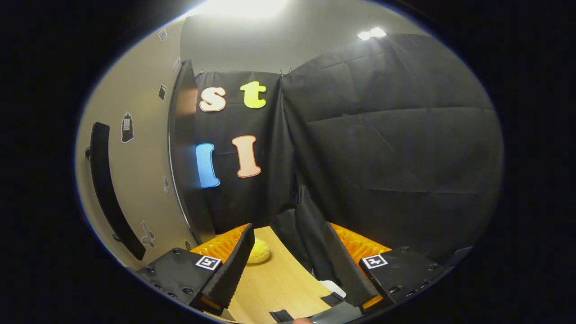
Question: From this vantage point, how far off is the spot at (337, 180)?
Answer: 67.8 centimeters

Question: How far apart, point to point, are the spot at (285, 176) and the spot at (263, 60)?
Answer: 113.8 centimeters

Question: Along the viewing direction, how far away is the spot at (263, 60)?
Answer: 91.4 centimeters

Question: From the camera, how far is the spot at (353, 195)?
Answer: 60.6 centimeters

Question: What's the camera's distance to the spot at (283, 255)?
Answer: 51.9 centimeters

Question: How long would a straight line from the spot at (240, 163) to the spot at (337, 180) be?
Answer: 57.9 centimeters

